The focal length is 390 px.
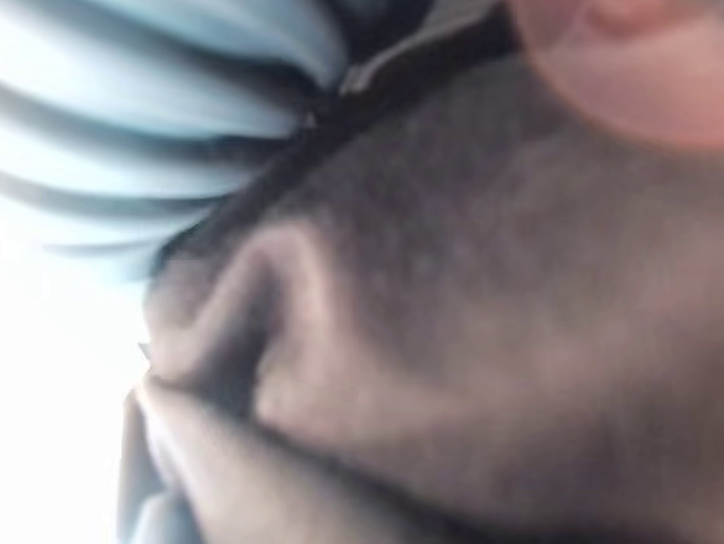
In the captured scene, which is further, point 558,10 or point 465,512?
point 558,10

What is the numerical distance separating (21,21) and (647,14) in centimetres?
11.0

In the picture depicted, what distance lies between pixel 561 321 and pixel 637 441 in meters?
0.027

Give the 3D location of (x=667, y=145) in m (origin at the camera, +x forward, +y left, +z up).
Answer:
(0.076, -0.055, 0.023)

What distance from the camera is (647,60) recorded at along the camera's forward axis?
0.257 feet

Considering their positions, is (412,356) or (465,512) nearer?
(465,512)

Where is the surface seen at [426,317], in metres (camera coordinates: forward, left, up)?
(0.078, -0.013, -0.009)

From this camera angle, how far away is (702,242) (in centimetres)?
6.8

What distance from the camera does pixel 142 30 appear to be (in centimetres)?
6.5

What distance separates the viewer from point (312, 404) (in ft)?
0.196

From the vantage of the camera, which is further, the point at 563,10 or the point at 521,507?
the point at 563,10

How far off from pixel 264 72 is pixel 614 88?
66mm

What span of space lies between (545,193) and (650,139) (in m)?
0.020

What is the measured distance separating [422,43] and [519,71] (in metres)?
0.028

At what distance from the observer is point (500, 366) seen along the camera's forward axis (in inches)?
2.82

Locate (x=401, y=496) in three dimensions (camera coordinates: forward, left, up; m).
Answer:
(0.050, -0.005, -0.030)

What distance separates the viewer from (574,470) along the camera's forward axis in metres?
0.048

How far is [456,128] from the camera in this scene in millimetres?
74

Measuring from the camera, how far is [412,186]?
0.280ft

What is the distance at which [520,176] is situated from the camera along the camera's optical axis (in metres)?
0.083
